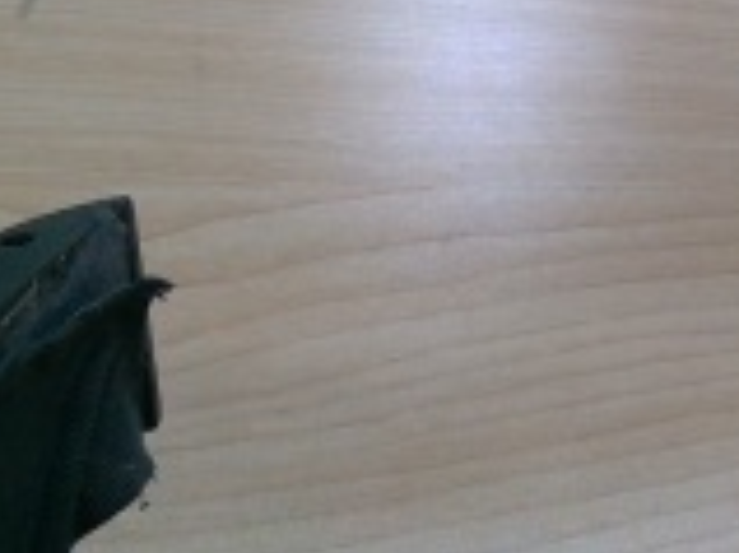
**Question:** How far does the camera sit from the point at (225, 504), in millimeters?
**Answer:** The point at (225, 504) sits about 147 millimeters away.

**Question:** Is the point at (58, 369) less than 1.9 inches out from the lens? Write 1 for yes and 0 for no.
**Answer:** 0

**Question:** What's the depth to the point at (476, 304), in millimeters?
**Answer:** It's about 178 millimeters away.

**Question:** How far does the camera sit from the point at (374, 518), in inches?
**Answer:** It's about 5.8 inches away.

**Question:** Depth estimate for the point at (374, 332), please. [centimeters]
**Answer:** It's roughly 17.1 centimeters from the lens.

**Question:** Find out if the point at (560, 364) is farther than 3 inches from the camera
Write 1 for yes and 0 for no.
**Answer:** 1

